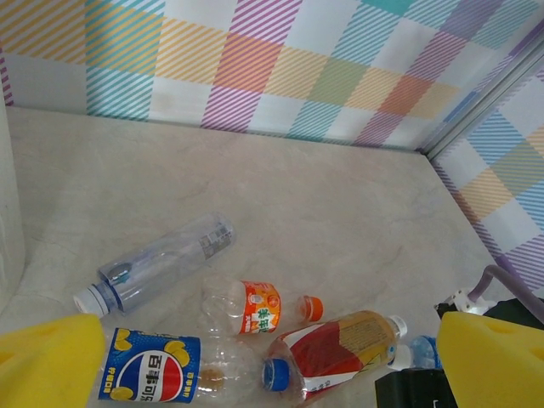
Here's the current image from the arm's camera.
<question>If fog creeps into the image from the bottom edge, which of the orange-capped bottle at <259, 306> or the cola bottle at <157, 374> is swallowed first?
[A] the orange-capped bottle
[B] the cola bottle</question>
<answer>B</answer>
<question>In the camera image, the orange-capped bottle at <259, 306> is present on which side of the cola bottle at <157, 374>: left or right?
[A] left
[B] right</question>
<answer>B</answer>
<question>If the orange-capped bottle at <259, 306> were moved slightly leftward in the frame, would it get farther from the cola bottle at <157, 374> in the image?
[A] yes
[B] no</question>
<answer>B</answer>
